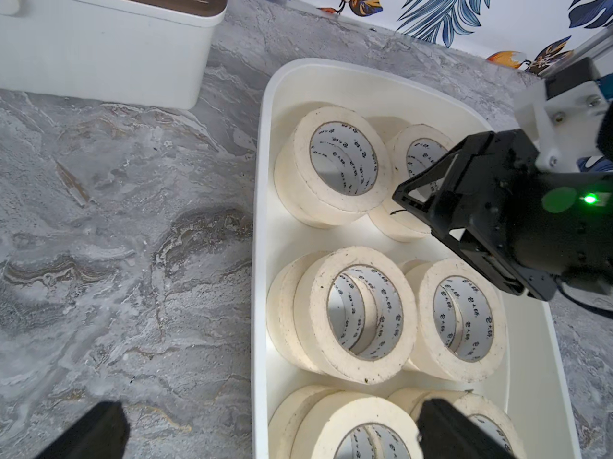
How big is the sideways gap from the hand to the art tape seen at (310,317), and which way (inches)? right by 1.3 inches
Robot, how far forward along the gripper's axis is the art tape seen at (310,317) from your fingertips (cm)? around 15.4 centimetres
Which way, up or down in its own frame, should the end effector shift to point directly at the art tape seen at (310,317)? down
